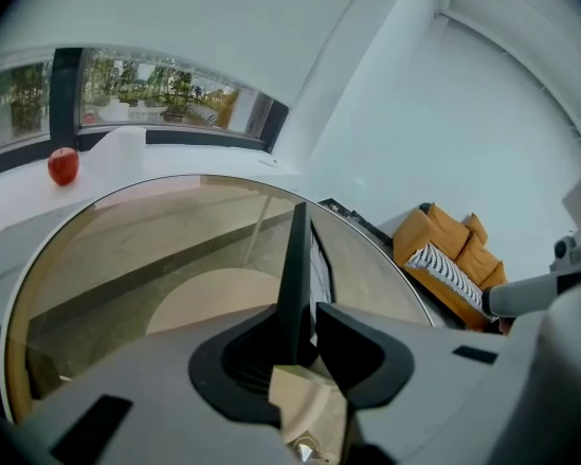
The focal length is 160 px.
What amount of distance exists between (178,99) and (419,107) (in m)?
1.817

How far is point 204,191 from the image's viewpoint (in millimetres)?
307

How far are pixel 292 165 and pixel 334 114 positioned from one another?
33.5cm

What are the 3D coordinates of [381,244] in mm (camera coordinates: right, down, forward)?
(934, 124, 1509)

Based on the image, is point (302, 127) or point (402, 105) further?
point (402, 105)

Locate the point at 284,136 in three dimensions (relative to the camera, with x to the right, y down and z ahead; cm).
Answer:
(-3.9, -51.8, 78.5)

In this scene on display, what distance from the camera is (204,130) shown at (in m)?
0.573

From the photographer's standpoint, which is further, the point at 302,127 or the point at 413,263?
the point at 413,263

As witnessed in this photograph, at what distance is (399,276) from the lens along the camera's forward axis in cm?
32.1

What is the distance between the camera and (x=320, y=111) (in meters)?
0.651

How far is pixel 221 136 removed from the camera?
0.620 m

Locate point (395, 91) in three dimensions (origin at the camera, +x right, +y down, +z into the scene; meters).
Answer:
(0.961, -1.320, 1.023)

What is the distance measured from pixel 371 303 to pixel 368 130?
144.6 cm

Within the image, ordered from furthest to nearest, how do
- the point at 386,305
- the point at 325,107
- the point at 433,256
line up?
the point at 433,256
the point at 325,107
the point at 386,305

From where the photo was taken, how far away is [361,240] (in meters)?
0.381

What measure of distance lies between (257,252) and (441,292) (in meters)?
1.396

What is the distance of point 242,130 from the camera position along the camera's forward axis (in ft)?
2.832

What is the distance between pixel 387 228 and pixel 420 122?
1104mm

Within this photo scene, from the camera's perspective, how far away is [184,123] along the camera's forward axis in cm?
53.5

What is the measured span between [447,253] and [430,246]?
1.245 ft

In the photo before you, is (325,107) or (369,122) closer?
(325,107)

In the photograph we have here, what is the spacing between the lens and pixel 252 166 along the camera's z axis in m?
0.605

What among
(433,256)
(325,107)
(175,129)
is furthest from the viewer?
(433,256)
